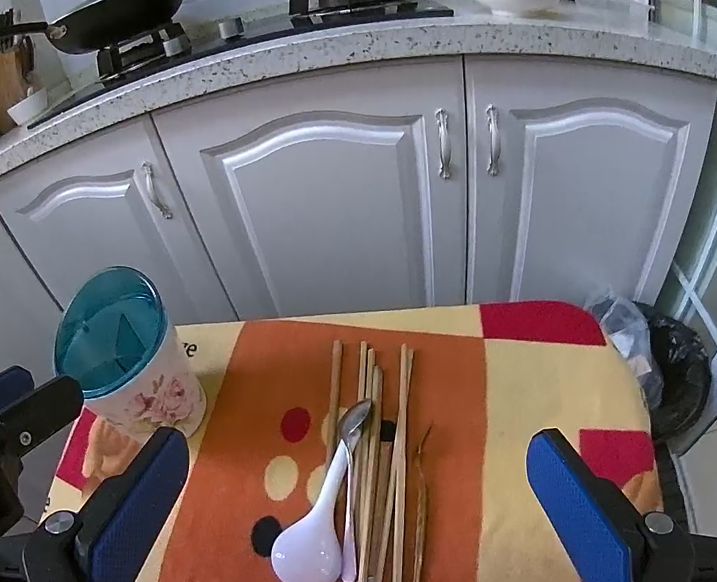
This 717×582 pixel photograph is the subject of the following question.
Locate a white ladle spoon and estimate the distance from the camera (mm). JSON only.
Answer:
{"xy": [309, 551], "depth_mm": 262}

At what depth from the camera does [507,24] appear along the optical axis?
1.382 feet

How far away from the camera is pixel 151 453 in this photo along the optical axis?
92 millimetres

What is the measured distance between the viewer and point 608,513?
0.230 feet

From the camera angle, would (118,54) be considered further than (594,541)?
Yes

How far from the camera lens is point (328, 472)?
31.9cm

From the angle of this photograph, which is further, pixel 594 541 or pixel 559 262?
pixel 559 262

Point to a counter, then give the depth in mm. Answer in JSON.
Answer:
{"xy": [484, 34], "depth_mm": 433}

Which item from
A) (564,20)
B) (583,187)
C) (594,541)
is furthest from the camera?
(583,187)

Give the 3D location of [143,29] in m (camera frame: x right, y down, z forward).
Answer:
(-0.419, -0.526, 0.640)

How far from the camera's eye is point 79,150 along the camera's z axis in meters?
0.556

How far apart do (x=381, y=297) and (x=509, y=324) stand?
38.6cm

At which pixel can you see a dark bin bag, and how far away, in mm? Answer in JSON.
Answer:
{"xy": [668, 370], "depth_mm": 650}

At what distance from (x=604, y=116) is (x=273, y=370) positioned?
573mm

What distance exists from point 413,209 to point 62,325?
1.675ft

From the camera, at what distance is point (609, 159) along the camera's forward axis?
55.8 cm

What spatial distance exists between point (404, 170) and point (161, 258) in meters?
0.462

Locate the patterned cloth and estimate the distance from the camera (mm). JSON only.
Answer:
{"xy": [538, 378], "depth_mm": 364}

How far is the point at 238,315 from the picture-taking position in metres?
0.824

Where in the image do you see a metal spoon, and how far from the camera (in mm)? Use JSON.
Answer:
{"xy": [354, 421], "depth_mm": 346}

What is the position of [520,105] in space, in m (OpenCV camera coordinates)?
(0.225, -0.261, 0.517)

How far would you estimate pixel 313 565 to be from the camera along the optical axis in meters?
0.257
